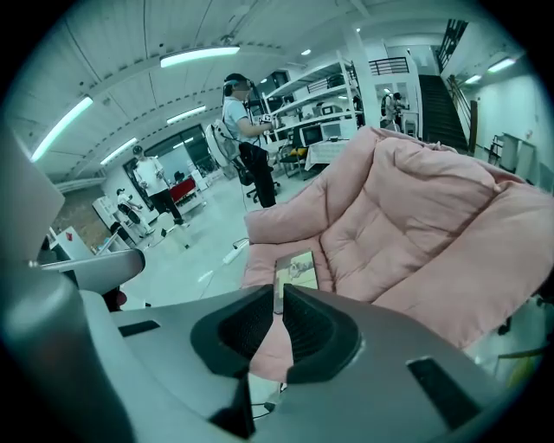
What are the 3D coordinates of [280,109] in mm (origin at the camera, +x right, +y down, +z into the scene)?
(63, -2329, 2243)

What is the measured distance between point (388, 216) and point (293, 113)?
3.290 metres

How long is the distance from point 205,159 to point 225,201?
2806mm

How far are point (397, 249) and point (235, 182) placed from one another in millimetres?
3814

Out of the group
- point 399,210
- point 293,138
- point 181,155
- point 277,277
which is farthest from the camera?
point 181,155

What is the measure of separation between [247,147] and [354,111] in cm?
177.6

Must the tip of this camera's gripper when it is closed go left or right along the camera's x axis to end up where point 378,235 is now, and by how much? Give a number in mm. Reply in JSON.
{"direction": "right", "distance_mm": 300}

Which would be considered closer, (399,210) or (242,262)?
(399,210)

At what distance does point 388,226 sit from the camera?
302mm

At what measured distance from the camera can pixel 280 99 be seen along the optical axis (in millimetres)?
2529

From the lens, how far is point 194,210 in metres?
2.956

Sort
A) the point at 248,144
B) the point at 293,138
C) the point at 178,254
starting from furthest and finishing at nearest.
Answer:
1. the point at 293,138
2. the point at 178,254
3. the point at 248,144

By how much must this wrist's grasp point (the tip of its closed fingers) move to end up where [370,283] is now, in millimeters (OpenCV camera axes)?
(244, 108, 171)

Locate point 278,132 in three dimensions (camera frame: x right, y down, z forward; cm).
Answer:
(1.0, -209.4, 276.2)

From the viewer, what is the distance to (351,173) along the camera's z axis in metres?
0.421

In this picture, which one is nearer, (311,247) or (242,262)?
(311,247)

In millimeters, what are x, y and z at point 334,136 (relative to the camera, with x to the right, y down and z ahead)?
(736, -1102, 1450)

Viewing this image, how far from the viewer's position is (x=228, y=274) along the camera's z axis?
1136mm

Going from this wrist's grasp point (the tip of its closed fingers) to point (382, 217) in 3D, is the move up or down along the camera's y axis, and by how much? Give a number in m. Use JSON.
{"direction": "up", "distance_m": 0.063}

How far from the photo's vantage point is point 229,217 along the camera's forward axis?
2.052 meters

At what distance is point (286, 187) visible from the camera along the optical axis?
228.3 cm

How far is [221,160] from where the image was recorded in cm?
106.3

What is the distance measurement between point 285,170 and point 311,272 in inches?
100.63

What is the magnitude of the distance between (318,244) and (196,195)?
4114 millimetres

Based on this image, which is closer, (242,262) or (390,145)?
(390,145)

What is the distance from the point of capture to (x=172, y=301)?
1025mm

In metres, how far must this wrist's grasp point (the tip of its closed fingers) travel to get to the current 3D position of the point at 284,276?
0.411
